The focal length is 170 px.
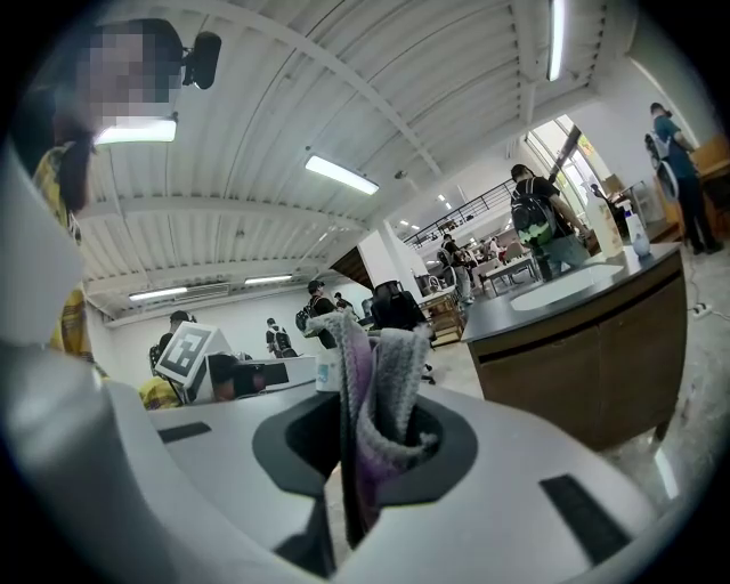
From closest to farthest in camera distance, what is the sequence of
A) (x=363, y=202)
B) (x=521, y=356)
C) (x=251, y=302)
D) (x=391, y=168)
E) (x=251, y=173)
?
1. (x=521, y=356)
2. (x=251, y=173)
3. (x=391, y=168)
4. (x=363, y=202)
5. (x=251, y=302)

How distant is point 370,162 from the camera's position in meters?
2.12

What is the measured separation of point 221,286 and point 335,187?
3302mm

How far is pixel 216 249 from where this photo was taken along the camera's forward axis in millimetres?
2352

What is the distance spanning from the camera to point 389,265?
13.799ft

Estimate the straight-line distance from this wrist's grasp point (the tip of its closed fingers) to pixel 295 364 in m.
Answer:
0.09

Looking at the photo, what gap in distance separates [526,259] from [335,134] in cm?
298.7

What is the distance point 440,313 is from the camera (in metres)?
2.89

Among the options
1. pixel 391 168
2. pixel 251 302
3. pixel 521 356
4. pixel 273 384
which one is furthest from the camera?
pixel 251 302

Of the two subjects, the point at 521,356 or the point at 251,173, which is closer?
the point at 521,356

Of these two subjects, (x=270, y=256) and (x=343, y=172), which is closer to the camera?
(x=343, y=172)

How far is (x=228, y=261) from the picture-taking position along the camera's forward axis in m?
2.87

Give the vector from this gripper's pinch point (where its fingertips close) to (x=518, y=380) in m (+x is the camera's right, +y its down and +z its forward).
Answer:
(0.452, 0.206, 0.273)

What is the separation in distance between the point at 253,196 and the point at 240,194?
189mm

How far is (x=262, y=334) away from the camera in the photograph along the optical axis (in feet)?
13.41

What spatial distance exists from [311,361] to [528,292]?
2.837ft

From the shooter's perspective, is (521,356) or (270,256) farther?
(270,256)

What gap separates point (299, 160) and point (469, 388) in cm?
294.4

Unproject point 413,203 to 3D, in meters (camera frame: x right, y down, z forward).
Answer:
(0.911, -1.791, 3.168)

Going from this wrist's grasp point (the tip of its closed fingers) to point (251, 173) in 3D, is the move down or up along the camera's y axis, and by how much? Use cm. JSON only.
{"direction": "up", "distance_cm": 142.4}

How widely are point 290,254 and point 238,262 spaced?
45.28 inches

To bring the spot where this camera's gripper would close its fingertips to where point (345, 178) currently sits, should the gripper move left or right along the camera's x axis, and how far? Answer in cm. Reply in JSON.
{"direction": "left", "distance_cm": 27.2}

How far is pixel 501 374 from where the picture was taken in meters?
0.41

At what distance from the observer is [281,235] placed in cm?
296.1

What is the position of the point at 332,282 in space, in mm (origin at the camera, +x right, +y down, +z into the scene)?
(-1126, -334, 5384)

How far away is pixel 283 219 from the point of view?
2.57 m

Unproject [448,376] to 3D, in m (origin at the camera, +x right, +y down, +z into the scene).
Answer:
(0.825, 0.860, 1.564)
